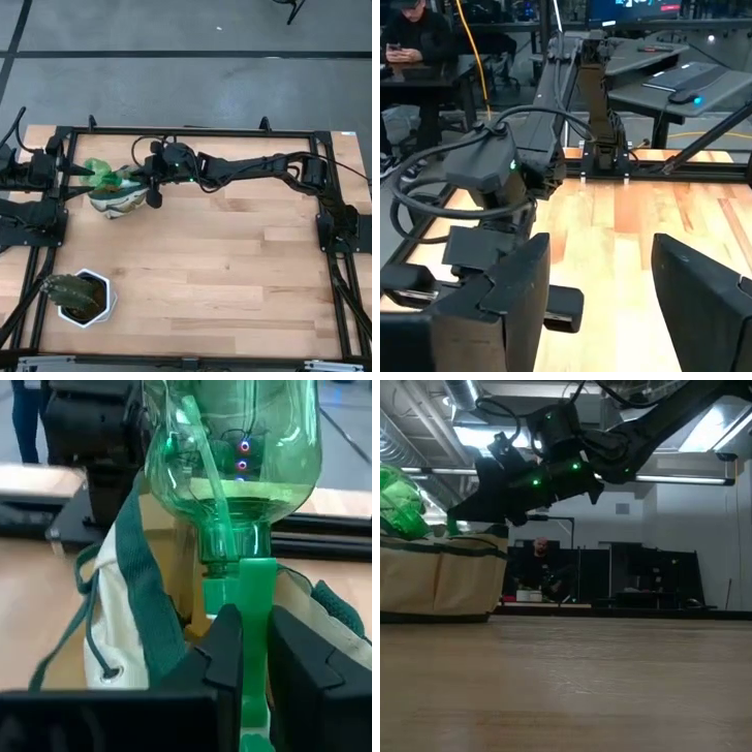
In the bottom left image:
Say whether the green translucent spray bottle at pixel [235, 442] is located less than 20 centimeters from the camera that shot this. Yes.
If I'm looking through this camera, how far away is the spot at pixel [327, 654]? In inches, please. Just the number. 2.7
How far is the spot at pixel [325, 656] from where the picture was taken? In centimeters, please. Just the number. 6.7
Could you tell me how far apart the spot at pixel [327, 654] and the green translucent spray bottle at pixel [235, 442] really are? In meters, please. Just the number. 0.074
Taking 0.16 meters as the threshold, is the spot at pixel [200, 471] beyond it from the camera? No.
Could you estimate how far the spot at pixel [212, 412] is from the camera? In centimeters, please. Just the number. 11.0
